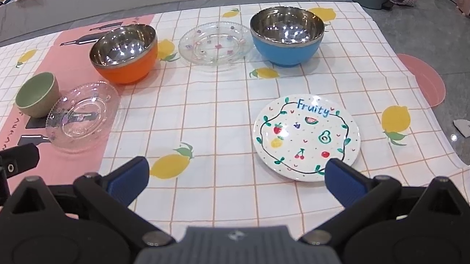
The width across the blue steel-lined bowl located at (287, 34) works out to 11.5 cm.
